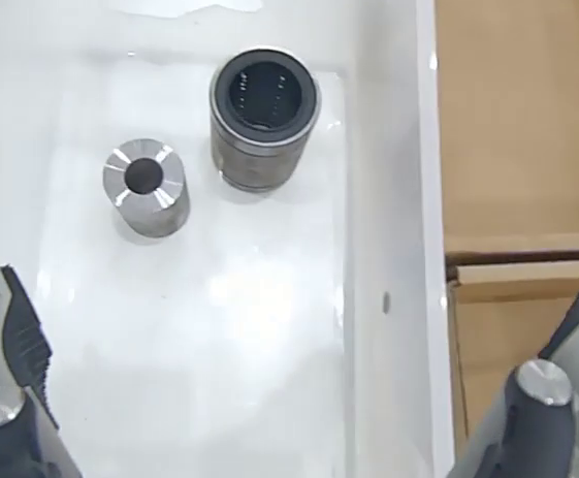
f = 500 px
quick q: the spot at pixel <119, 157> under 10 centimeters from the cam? No.
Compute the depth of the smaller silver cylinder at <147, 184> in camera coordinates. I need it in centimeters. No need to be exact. 23 centimeters or so.
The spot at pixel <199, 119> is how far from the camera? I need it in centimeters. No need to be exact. Somewhere near 29 centimeters.
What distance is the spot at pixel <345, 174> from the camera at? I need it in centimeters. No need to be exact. Close to 30 centimeters.
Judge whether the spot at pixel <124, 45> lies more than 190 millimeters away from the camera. Yes.
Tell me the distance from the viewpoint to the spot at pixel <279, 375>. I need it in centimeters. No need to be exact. Somewhere near 27 centimeters.
